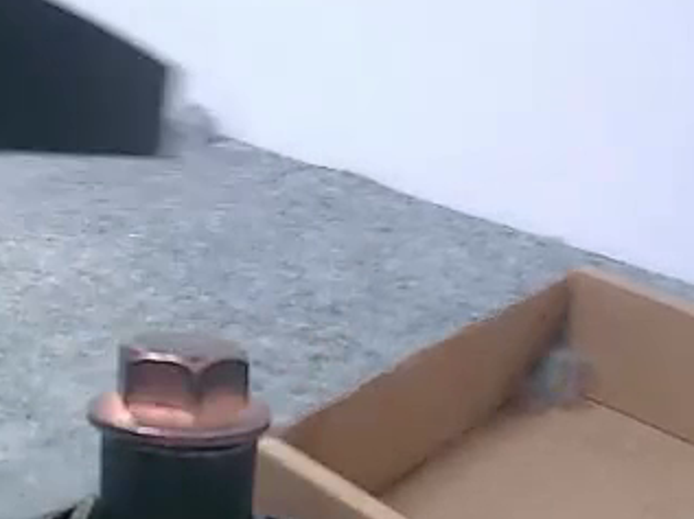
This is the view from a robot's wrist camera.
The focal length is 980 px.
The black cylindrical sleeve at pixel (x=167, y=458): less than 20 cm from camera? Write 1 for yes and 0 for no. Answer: 1
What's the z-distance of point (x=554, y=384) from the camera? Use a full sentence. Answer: Relative to the camera, point (x=554, y=384) sits at a depth of 31.7 cm.
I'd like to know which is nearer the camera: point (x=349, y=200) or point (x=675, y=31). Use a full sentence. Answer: Between point (x=349, y=200) and point (x=675, y=31), the one that comes first in depth is point (x=675, y=31).
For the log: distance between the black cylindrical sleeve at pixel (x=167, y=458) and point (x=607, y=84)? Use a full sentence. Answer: The vector from the black cylindrical sleeve at pixel (x=167, y=458) to point (x=607, y=84) has a length of 36.0 cm.
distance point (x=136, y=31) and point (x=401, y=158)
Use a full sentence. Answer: A straight line from point (x=136, y=31) to point (x=401, y=158) would be 17.7 cm long.
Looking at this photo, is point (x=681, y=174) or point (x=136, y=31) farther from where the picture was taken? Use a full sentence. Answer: Looking at point (x=681, y=174) and point (x=136, y=31), the one further back is point (x=136, y=31).
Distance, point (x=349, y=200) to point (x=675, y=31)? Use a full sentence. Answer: Measured point to point, point (x=349, y=200) and point (x=675, y=31) are 15.3 cm apart.
